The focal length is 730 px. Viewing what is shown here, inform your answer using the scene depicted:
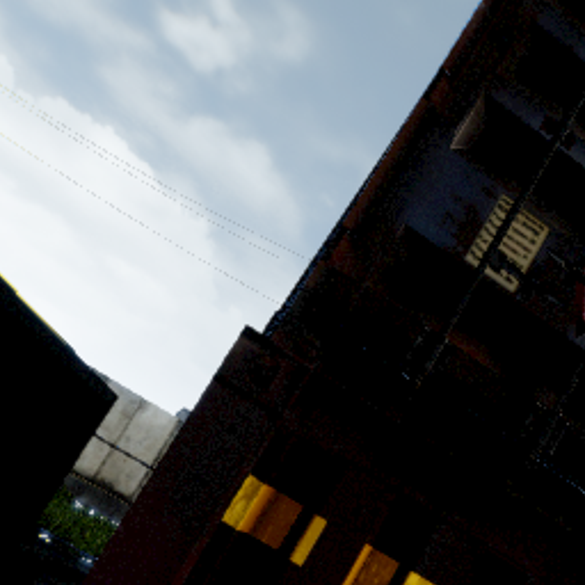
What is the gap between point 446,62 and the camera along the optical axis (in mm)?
2785

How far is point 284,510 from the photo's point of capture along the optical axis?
7.19 feet

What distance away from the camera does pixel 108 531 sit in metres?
17.6

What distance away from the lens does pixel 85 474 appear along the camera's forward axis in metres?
21.9
